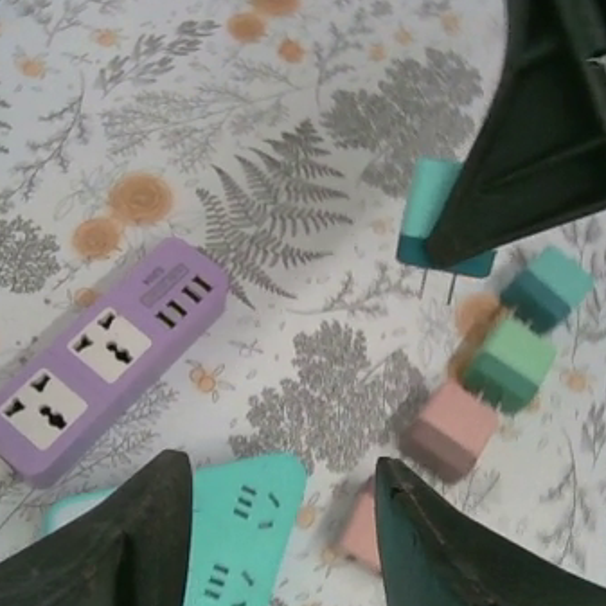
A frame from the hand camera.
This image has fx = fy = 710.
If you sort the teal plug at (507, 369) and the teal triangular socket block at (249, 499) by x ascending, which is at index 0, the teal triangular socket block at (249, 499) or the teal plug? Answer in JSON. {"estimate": "the teal triangular socket block"}
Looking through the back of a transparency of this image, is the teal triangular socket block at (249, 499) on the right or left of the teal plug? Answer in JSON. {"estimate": "right"}
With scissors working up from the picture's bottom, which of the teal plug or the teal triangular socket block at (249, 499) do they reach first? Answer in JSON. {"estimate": "the teal triangular socket block"}
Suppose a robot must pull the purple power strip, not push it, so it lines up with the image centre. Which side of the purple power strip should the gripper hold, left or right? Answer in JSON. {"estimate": "right"}
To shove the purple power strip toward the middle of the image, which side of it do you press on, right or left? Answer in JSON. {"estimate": "left"}
